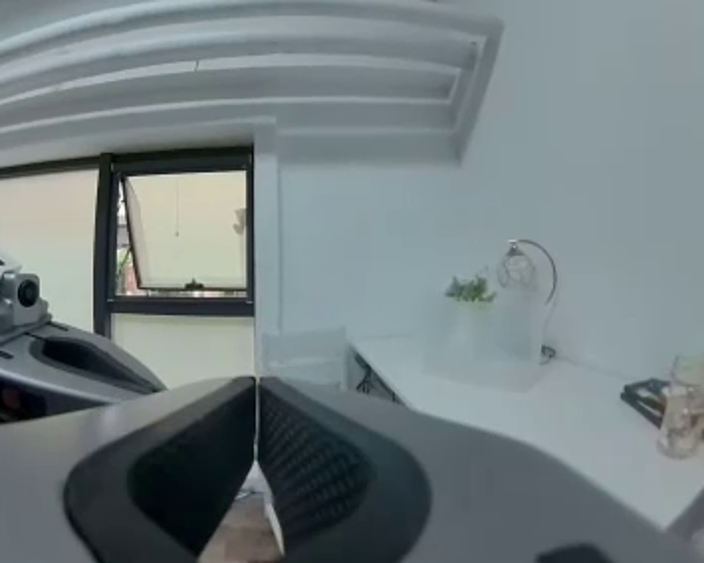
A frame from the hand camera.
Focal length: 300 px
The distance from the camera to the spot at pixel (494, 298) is 105.0 cm.
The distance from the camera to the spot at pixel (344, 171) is 138.4 cm.
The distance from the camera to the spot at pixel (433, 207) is 148.8 cm.
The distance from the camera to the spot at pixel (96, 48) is 72.7 cm.
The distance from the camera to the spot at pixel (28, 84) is 69.7 cm.
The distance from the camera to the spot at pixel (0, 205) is 112.7 cm.
